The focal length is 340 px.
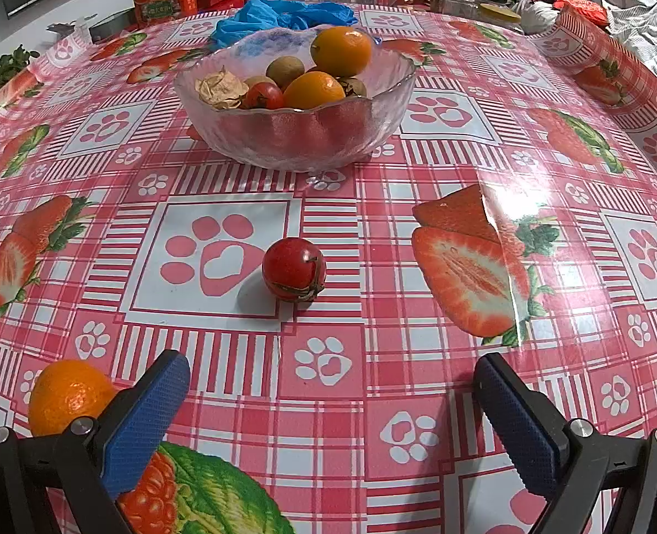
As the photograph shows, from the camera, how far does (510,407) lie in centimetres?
8.1

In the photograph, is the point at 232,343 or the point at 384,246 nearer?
the point at 232,343

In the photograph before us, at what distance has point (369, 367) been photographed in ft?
0.380

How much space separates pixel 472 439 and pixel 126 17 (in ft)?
7.432

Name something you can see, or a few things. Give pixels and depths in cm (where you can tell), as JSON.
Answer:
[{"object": "orange", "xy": [70, 394], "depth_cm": 7.8}, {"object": "lone red tomato", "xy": [294, 268], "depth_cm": 11.7}, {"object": "glass bowl", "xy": [294, 139]}, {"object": "blue bag", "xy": [289, 14], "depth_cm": 30.1}]

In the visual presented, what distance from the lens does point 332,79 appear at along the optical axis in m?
0.162

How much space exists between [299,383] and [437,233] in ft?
0.294

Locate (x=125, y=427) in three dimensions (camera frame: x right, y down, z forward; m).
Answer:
(-0.051, 0.041, 0.068)

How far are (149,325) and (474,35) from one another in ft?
1.547

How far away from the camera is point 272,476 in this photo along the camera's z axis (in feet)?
0.308

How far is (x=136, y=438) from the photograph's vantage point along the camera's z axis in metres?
0.072

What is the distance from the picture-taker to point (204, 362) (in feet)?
0.380

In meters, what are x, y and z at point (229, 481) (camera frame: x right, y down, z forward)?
(-0.032, 0.070, 0.092)

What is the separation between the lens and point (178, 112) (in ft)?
0.710

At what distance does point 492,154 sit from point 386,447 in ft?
0.576

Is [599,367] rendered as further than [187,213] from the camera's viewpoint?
No

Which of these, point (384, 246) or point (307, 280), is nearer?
point (307, 280)

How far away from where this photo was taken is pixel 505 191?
0.167 meters
